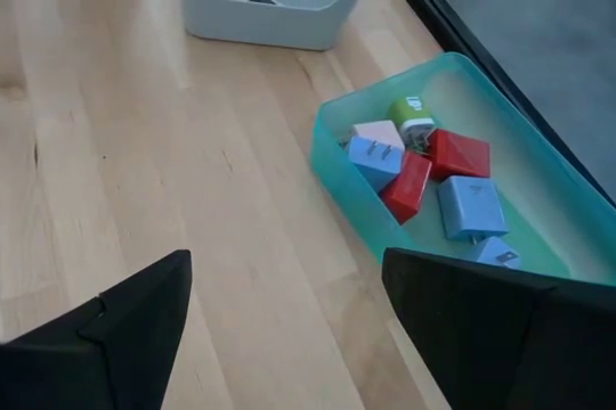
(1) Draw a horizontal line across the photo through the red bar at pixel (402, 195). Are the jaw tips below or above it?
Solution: Below.
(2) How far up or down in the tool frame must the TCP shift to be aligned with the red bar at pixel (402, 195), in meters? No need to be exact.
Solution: Down by 0.05 meters.
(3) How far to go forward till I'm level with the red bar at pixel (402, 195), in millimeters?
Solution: 198 millimeters.
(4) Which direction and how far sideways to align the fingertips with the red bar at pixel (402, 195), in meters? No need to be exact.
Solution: Right by 0.11 meters.
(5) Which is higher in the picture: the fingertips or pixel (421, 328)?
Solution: The fingertips.
